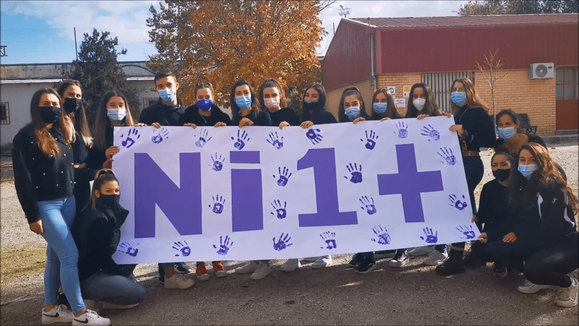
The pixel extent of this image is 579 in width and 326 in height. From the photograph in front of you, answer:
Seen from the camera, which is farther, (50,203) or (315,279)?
(315,279)

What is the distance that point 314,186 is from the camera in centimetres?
466

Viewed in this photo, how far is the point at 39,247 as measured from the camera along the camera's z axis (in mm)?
6465

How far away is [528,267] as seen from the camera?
383 cm

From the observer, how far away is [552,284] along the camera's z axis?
12.3 ft

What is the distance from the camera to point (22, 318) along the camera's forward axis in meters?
3.95

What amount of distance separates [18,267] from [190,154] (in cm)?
270

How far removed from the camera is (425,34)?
18.0 m

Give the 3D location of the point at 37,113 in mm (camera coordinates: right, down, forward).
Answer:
(-1957, -381, 3582)

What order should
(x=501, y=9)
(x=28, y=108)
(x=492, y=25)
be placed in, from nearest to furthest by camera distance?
(x=492, y=25), (x=28, y=108), (x=501, y=9)

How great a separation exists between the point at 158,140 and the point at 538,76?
58.2ft

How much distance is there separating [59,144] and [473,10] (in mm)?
38062

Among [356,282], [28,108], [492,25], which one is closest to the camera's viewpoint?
[356,282]

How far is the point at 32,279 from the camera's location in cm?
498

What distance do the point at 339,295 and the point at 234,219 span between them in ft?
4.05

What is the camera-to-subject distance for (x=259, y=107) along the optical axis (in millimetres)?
5043

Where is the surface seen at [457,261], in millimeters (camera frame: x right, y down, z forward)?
(1630, 956, 4484)

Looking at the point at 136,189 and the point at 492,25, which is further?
the point at 492,25

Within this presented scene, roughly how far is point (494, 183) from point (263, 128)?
230 cm

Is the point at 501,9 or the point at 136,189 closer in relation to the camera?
the point at 136,189

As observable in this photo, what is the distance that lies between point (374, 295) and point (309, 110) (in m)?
2.07

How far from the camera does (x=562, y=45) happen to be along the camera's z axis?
60.5 ft

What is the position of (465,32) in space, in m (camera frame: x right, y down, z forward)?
(6.94, -5.15, 18.20)
